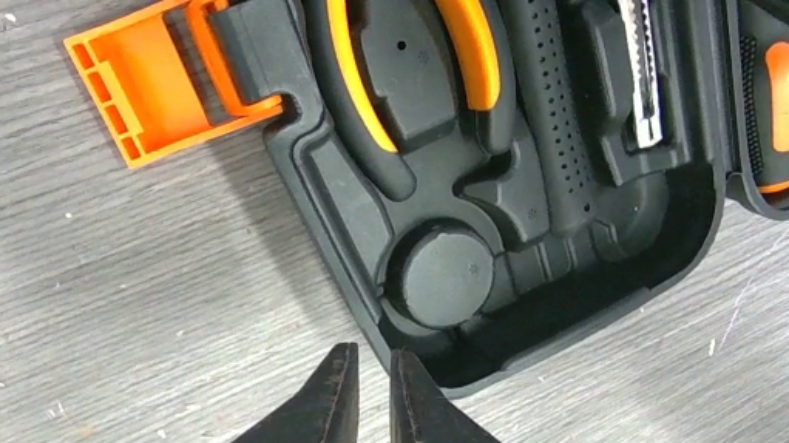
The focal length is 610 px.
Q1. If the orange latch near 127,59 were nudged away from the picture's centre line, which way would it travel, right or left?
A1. Left

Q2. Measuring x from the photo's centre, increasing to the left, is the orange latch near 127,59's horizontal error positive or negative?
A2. Positive

